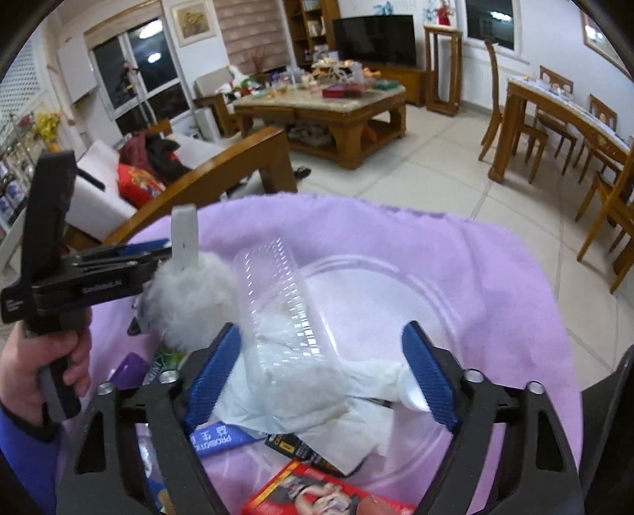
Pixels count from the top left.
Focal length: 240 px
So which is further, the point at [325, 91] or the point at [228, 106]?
The point at [228, 106]

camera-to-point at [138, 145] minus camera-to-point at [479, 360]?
Roughly 76.8 cm

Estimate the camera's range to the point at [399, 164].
Roughly 154.1 cm

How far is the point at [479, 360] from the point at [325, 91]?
Roughly 173.4 cm

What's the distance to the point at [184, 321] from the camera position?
Roughly 12.3 cm

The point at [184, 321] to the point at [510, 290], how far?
Roughly 23.0 cm

